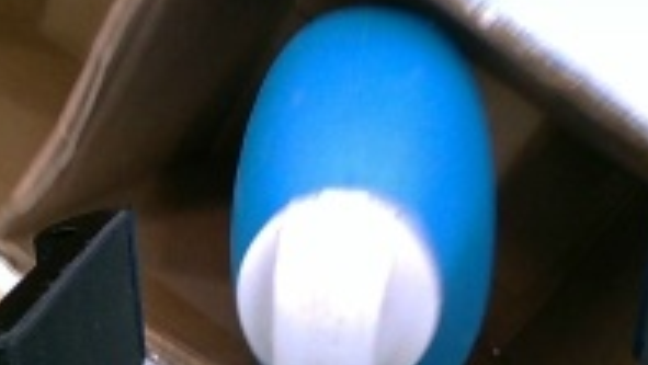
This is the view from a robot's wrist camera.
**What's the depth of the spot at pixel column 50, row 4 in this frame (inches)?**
12.4 inches, roughly.

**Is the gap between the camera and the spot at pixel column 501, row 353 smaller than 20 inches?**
yes

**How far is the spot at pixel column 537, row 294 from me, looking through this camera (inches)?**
About 11.9 inches from the camera.

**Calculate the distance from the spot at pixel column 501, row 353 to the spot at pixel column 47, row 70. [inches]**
Around 8.6 inches.

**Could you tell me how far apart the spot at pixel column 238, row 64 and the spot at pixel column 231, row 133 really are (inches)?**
1.9 inches or so.

